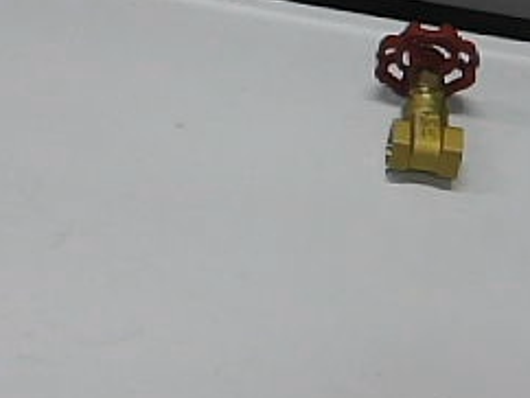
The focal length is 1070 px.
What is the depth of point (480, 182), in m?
0.517
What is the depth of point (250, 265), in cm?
45.2
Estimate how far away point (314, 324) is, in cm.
43.8
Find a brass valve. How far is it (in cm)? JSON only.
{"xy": [428, 62], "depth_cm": 52.3}
